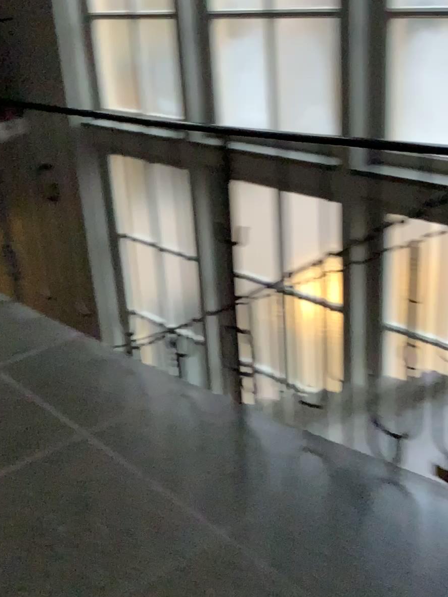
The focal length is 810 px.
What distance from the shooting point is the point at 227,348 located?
260 centimetres

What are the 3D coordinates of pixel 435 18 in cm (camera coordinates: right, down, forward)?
(116, -154, 452)

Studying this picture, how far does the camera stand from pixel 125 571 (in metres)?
1.95

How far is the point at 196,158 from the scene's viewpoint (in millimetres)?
2441

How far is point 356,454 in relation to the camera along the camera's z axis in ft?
7.81

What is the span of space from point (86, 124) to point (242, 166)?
2.26 ft

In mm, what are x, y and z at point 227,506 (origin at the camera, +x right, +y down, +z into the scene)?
(8, 557, 2156)

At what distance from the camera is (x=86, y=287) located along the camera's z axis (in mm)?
3081

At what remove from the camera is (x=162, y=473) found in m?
2.32

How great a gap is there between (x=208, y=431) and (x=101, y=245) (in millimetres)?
805

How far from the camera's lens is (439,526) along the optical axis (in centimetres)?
204

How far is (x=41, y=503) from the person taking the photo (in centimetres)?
221

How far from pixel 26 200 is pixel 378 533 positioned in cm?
202

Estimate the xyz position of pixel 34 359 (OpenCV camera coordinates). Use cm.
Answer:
(-72, 23, 304)

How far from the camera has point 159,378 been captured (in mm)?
2849
